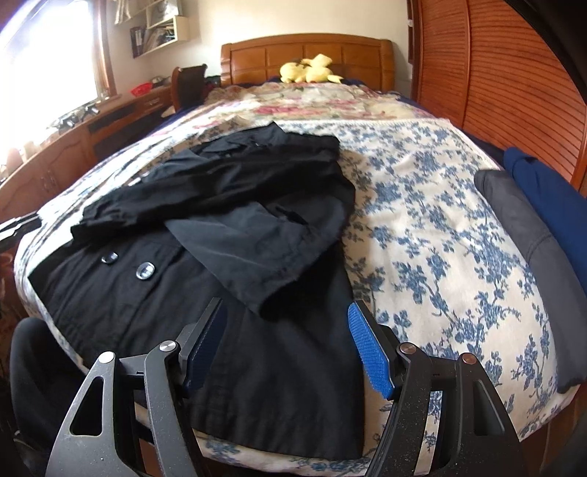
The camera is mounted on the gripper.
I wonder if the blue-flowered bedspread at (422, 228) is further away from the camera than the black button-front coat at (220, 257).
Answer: Yep
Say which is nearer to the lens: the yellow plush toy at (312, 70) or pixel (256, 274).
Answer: Looks like pixel (256, 274).
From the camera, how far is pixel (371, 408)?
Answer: Around 11.8 cm.
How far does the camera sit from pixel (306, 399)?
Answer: Approximately 12.6 cm.
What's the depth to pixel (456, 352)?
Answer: Roughly 13.4 cm from the viewpoint.
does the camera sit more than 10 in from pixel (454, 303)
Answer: Nope
